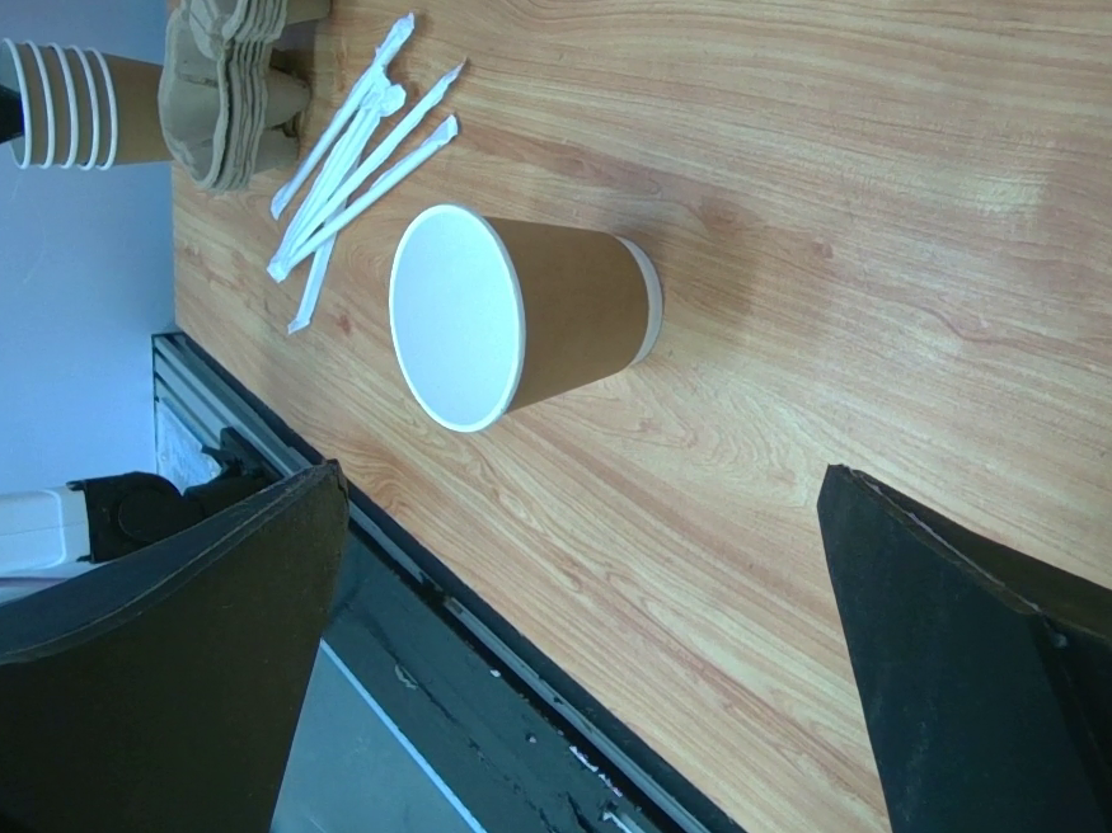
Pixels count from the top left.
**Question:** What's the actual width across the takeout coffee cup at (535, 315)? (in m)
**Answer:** roughly 0.076 m

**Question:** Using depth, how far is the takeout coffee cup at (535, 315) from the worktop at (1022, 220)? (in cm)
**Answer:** roughly 16.1 cm

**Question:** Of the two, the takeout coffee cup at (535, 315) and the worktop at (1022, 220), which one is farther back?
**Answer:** the takeout coffee cup

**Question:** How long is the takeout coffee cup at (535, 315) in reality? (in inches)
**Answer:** roughly 4.4 in

